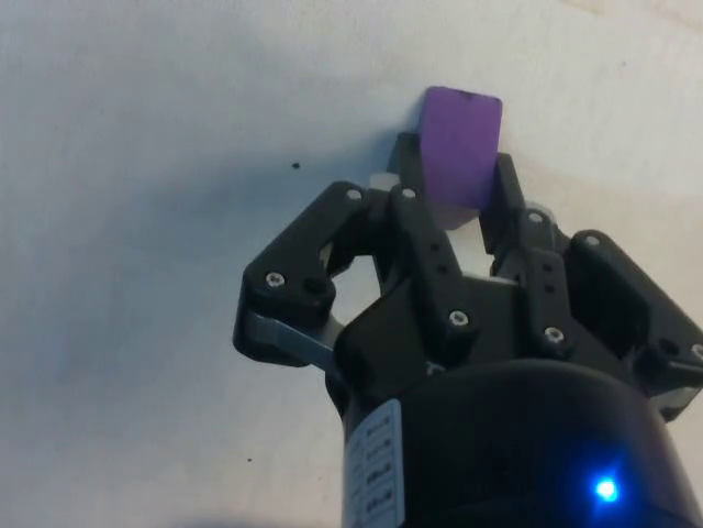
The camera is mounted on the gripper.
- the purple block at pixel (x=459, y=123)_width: 2.7 cm
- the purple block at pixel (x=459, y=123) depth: 24.3 cm
